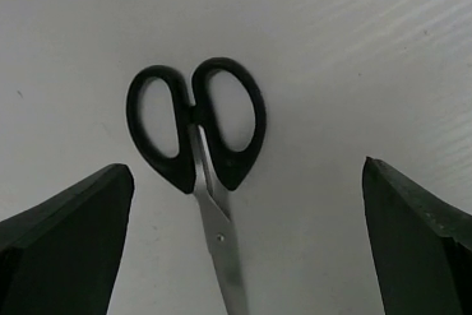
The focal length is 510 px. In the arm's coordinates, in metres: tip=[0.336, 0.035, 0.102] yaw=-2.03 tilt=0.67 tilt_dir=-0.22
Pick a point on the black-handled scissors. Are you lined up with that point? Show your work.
Black-handled scissors: at (198, 154)
Going straight down, the gripper lands at: (286, 110)
Offset right in the picture ≈ -0.040 m
Offset up in the picture ≈ -0.022 m
Picture right, in the arm's axes = (cos(yaw), sin(yaw)) = (cos(-2.03), sin(-2.03)) = (-0.443, -0.896)
Picture up, in the arm's axes = (-sin(yaw), cos(yaw)) = (0.896, -0.443)
Move = offset right × picture right + offset up × picture up = -0.040 × (-0.443, -0.896) + (-0.022) × (0.896, -0.443) = (-0.002, 0.046) m
New position = tip + move = (0.336, 0.035) + (-0.002, 0.046) = (0.334, 0.081) m
Distance to move = √((-0.002)² + 0.046²) = 0.046 m
Lined up (within 0.02 m)? 0.046 ≥ 0.02, so no
